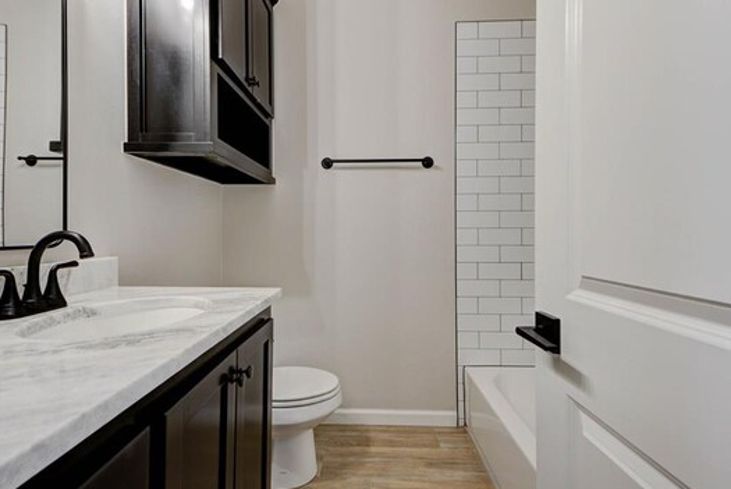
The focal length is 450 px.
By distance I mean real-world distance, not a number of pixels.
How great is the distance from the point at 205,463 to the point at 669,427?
0.74m

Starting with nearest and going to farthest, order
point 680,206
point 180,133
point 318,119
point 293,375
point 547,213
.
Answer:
point 680,206
point 547,213
point 180,133
point 293,375
point 318,119

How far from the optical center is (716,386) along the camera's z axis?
0.47 metres

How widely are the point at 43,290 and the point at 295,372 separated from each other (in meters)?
1.20

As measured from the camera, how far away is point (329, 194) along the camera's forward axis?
97.3 inches

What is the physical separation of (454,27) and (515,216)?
109cm

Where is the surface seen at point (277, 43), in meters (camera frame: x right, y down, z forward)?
(-0.49, -1.11, 2.46)

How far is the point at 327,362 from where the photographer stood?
2494 mm

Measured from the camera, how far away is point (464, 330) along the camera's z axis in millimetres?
2480

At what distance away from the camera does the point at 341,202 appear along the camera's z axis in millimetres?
2473

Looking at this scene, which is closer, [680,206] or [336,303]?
[680,206]

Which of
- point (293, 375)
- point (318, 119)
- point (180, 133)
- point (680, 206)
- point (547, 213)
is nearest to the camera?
point (680, 206)

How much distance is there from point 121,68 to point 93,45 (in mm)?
105

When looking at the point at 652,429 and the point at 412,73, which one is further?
the point at 412,73

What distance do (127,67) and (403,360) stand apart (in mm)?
1881

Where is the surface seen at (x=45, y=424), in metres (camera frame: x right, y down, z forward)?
(-0.31, 0.17, 0.43)

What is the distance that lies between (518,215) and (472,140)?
1.59 ft

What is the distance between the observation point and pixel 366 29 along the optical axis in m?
2.46

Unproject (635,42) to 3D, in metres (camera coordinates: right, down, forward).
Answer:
(0.37, -0.27, 0.61)

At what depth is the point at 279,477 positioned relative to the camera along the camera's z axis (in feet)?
6.07

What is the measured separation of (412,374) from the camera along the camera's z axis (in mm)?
2485

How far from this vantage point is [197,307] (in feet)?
4.11

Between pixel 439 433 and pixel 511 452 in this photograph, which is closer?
pixel 511 452
